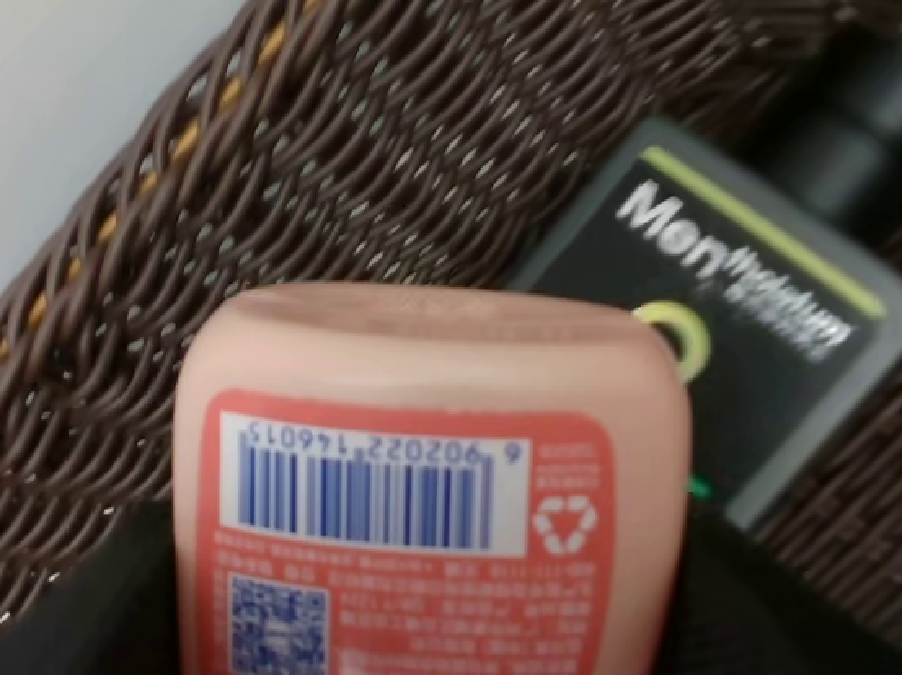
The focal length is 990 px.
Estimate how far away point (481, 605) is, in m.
0.095
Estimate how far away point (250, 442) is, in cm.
9.5
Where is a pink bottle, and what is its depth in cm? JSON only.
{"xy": [429, 481], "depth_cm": 9.2}
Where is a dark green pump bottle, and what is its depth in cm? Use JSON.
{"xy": [739, 335], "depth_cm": 17.4}
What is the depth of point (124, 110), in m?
0.213
